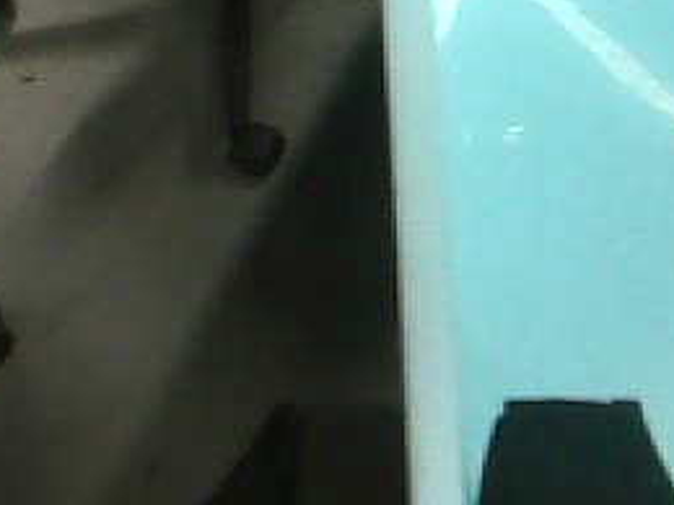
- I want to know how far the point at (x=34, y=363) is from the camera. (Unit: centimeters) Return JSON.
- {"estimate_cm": 134.4}
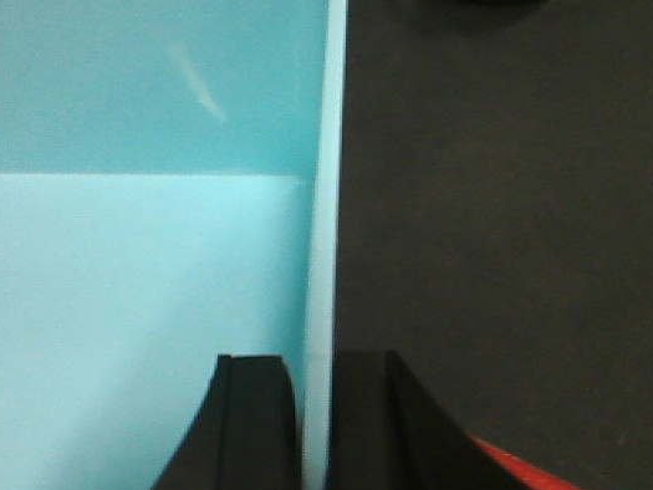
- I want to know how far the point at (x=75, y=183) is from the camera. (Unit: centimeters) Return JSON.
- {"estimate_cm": 24.2}
